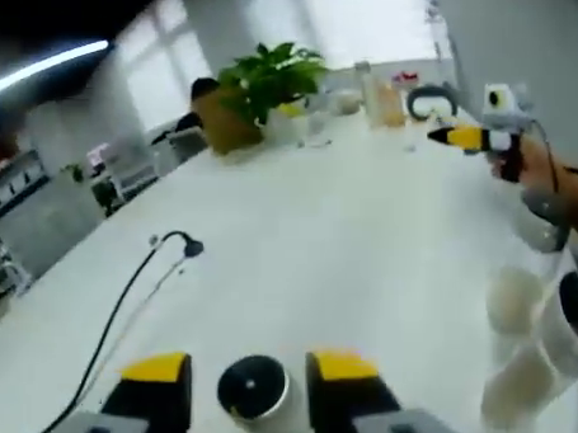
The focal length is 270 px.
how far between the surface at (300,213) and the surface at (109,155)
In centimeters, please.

~243.0cm

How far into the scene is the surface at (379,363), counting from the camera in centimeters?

~20.0cm

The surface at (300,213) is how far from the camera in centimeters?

~45.8cm

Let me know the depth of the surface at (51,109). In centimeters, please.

~304.4cm

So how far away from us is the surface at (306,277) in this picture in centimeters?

~32.2cm

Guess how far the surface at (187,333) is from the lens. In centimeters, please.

~27.9cm

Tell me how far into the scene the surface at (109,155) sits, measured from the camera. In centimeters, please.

~207.2cm

